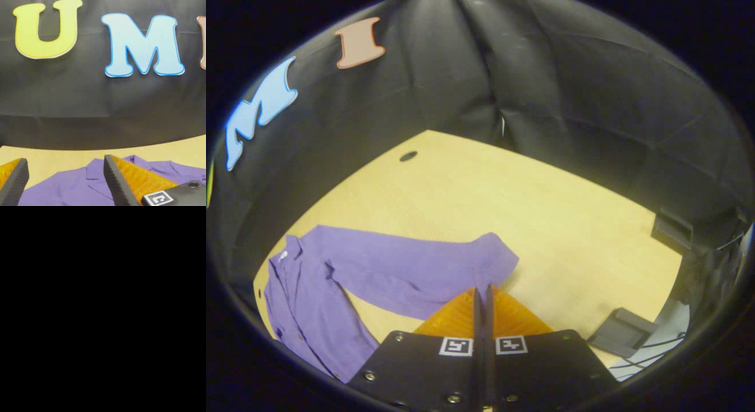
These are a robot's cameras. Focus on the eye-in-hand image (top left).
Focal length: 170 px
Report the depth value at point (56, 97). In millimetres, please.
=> 756 millimetres
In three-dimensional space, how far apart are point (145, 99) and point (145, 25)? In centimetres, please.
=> 42 centimetres
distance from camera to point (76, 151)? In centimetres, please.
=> 79 centimetres
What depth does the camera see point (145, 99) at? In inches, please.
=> 31 inches
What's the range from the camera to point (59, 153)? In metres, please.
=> 0.76 metres
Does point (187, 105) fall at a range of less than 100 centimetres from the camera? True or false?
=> true
